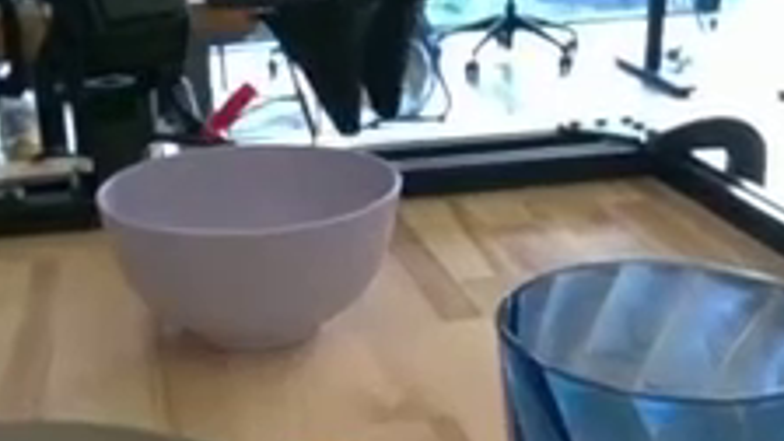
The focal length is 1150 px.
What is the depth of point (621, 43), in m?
4.358
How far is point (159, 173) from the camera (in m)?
0.603
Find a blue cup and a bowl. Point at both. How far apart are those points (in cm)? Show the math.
Blue cup: at (680, 362), depth ≈ 31.4 cm
Bowl: at (229, 201), depth ≈ 62.0 cm
Offset across the image ≈ 15.0 cm
Depth offset = 62.0 - 31.4 = 30.6 cm
Total distance = sqrt(offset across the image^2 + depth offset^2) = sqrt(15.0^2 + 30.6^2) = 34.1 cm
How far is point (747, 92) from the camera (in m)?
4.025
